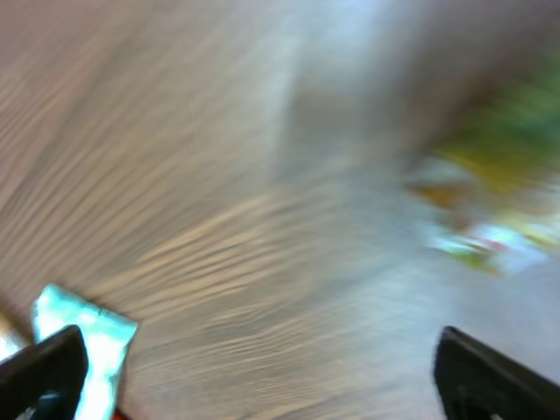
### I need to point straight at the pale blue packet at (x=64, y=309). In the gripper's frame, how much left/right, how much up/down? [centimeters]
left by 16.4 centimeters, down by 13.8 centimeters

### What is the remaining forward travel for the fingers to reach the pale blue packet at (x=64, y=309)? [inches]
7.0 inches

